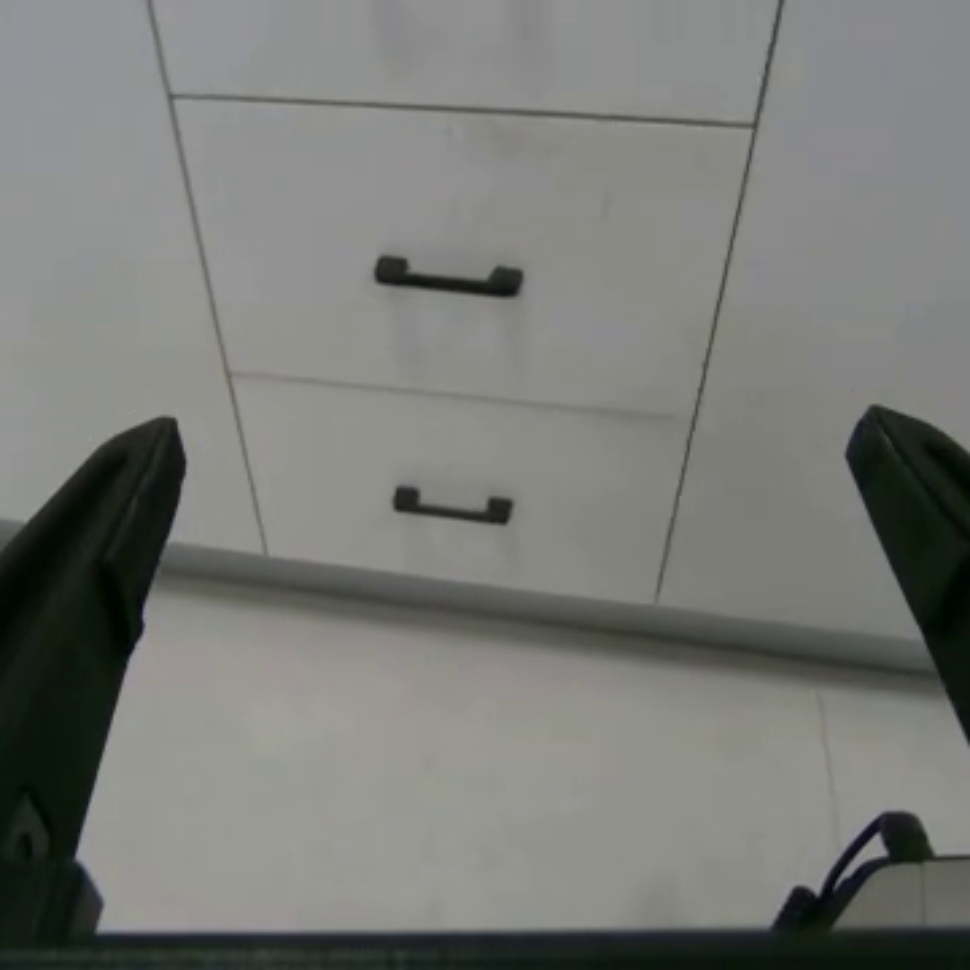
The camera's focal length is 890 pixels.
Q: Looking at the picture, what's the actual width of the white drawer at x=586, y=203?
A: 203 millimeters
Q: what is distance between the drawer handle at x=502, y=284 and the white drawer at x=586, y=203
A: 76 millimeters
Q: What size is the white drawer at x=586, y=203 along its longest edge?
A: 367 millimeters
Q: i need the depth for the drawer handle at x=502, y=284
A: 606 millimeters
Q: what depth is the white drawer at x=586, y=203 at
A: 576 millimeters
